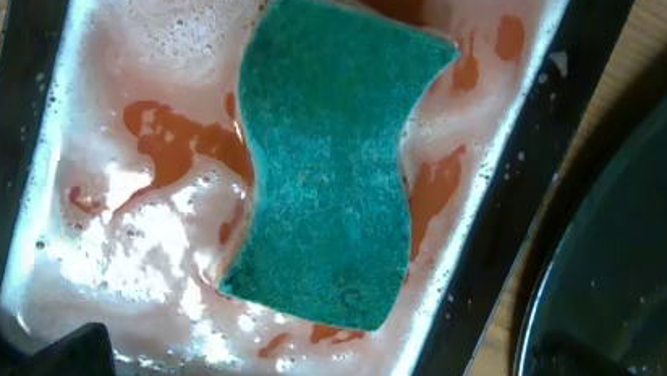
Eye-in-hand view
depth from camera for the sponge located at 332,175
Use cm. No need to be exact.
about 18 centimetres
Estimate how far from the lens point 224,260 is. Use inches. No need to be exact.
about 9 inches
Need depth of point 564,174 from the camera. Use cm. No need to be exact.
about 23 centimetres
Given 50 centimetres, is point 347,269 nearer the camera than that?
yes
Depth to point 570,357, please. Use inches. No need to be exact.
about 3 inches
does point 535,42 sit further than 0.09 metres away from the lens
yes
